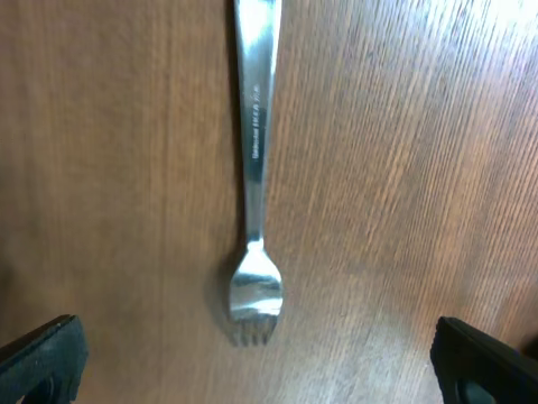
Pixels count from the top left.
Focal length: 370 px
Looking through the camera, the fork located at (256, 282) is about 188mm away.
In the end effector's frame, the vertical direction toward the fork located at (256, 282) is down.
